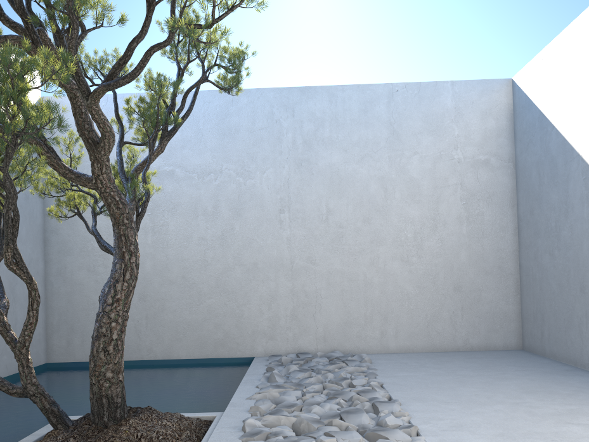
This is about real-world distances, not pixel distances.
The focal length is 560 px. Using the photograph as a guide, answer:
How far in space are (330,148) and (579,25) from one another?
7.80ft

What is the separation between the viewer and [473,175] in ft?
19.0

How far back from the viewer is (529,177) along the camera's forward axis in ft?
17.9

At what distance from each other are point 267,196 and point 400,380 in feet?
7.95

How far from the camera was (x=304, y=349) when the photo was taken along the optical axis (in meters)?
5.62

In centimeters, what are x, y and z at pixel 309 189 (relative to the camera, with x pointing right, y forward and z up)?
(15, 578, 31)

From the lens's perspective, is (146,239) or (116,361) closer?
(116,361)

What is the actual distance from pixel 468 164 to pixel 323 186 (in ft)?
4.90

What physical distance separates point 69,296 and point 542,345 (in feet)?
15.3

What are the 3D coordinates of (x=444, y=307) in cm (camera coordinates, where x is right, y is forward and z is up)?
(151, 564, -88)

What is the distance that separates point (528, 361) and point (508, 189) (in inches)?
70.8

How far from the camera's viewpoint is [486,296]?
5655 millimetres

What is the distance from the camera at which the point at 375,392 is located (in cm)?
358

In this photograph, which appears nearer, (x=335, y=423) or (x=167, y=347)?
(x=335, y=423)

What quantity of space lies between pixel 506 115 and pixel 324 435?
4.30m

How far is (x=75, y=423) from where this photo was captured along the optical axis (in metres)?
2.74

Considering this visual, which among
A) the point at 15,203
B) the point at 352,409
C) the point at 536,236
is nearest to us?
the point at 15,203

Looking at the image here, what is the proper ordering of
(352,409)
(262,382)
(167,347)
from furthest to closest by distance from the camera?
(167,347) → (262,382) → (352,409)

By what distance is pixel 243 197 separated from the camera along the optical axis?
19.0 ft

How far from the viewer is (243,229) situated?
5745mm

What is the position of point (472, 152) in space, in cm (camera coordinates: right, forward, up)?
(180, 580, 69)

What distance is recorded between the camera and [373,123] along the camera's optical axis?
19.2 feet

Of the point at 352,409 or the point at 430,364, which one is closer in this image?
the point at 352,409
